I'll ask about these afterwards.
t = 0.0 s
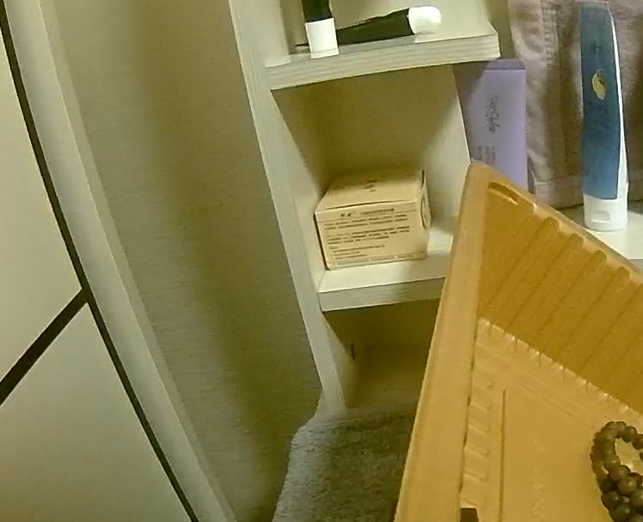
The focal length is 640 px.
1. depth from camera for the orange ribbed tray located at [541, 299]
310 mm, roughly.
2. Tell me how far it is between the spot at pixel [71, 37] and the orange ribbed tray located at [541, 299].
About 369 mm, straight-line.
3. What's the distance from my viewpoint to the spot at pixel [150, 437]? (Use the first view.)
That's 501 mm.
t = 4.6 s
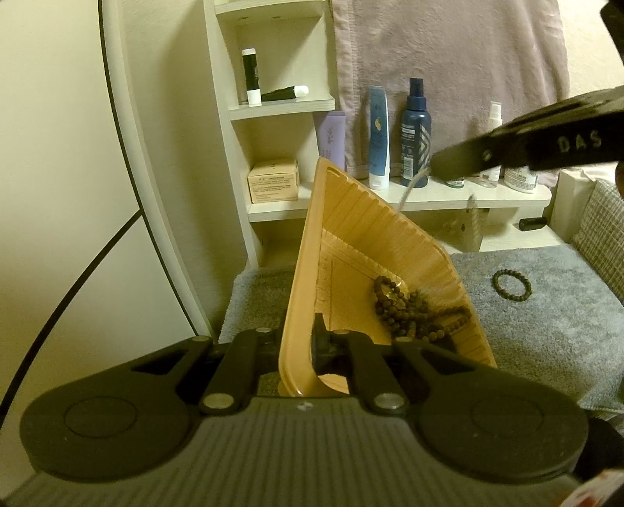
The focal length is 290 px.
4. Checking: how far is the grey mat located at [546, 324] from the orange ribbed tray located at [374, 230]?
I'd say 261 mm.
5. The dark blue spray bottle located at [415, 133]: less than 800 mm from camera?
Yes.
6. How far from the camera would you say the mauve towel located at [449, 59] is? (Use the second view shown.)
Maybe 304 mm.
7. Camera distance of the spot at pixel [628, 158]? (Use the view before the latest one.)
Depth: 370 mm.
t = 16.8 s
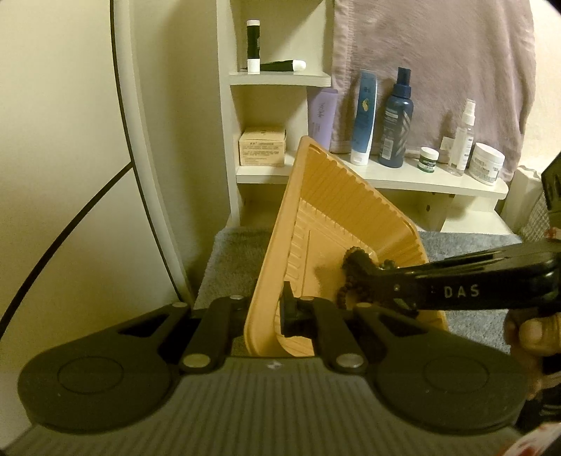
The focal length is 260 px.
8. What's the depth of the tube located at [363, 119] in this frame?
Depth: 329 mm.
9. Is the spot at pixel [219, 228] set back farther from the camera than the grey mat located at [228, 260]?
Yes.
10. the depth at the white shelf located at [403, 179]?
Roughly 333 mm.
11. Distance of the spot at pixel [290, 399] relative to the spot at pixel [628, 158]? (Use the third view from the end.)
It comes to 332 mm.
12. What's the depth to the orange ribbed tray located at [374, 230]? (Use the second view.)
Roughly 336 mm.
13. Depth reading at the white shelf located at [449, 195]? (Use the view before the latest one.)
Depth: 358 mm.
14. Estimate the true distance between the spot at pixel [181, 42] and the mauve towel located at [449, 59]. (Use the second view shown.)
Close to 383 mm.
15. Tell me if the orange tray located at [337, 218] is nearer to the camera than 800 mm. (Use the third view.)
Yes.
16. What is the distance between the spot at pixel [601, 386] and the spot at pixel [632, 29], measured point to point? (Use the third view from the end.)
It comes to 222 mm.
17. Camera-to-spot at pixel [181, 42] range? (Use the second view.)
It's roughly 305 mm from the lens.
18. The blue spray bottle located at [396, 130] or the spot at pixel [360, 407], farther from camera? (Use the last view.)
My answer is the blue spray bottle located at [396, 130].
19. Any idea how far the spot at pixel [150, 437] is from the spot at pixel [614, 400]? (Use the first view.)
Around 362 mm, point to point.
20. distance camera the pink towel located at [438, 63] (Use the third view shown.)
The pink towel located at [438, 63] sits about 285 mm away.
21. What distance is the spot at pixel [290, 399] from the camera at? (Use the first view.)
Estimated at 533 mm.
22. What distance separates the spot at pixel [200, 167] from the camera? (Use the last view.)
It's roughly 441 mm from the lens.
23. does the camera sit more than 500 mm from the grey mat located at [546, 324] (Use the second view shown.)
No.
